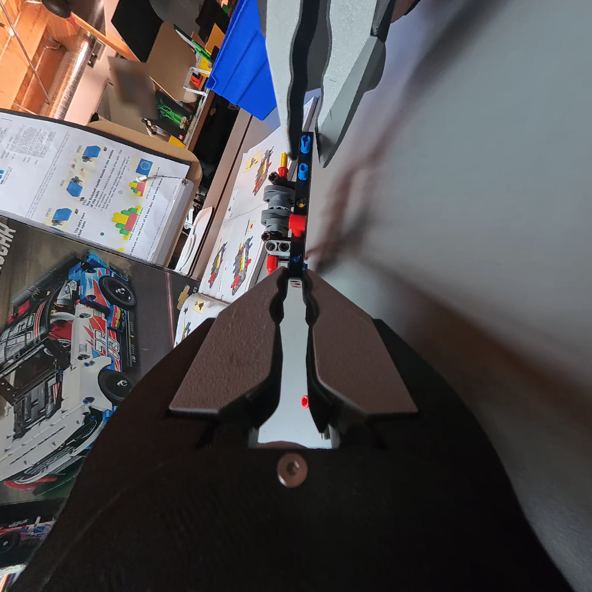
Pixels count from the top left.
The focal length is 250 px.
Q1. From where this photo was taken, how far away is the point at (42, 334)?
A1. 33.3 centimetres

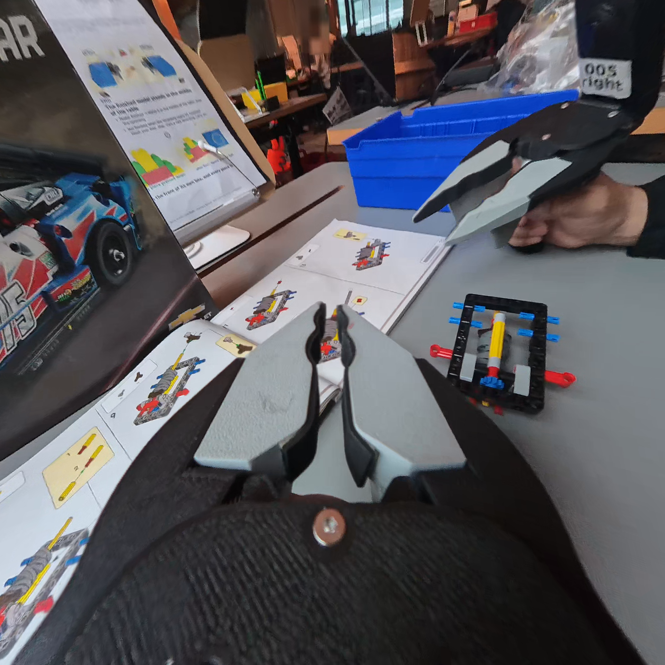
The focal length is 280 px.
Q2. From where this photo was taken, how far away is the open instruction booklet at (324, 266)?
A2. 36.5 centimetres

